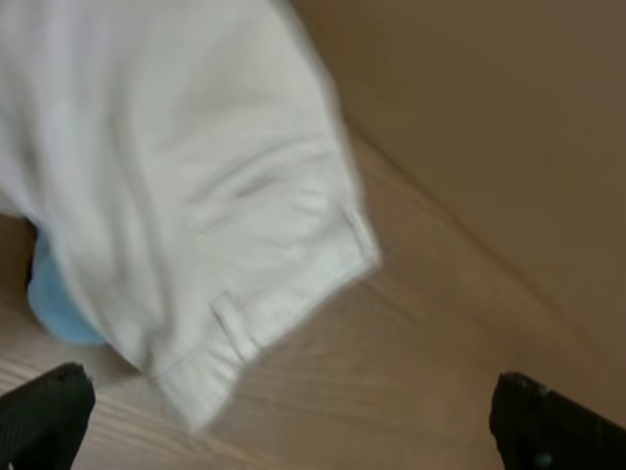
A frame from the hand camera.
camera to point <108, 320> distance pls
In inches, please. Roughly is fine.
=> About 9 in.
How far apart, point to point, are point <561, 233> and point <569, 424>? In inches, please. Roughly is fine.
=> About 23 in.
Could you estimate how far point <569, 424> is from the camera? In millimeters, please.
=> About 72 mm.
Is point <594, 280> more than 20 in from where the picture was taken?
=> Yes.
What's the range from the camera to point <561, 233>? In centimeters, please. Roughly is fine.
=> About 58 cm.
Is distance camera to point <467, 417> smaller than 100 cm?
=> Yes.
